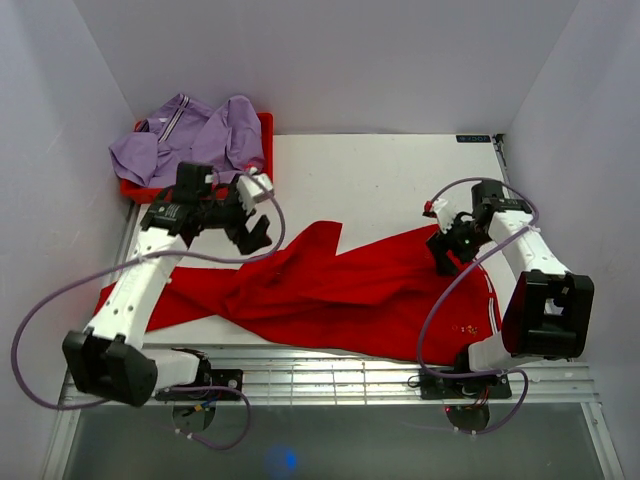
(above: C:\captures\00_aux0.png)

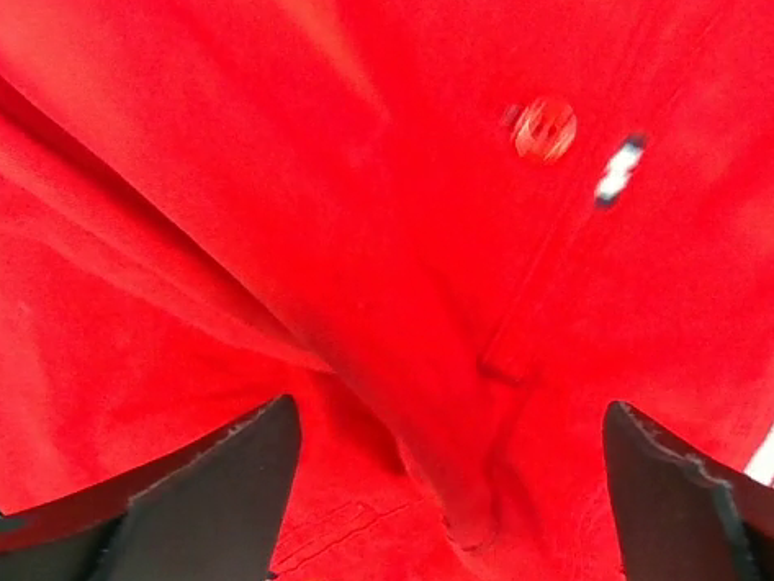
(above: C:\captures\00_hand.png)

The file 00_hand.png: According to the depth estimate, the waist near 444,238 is 173mm from the camera.
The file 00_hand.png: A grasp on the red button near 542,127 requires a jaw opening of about 17mm.
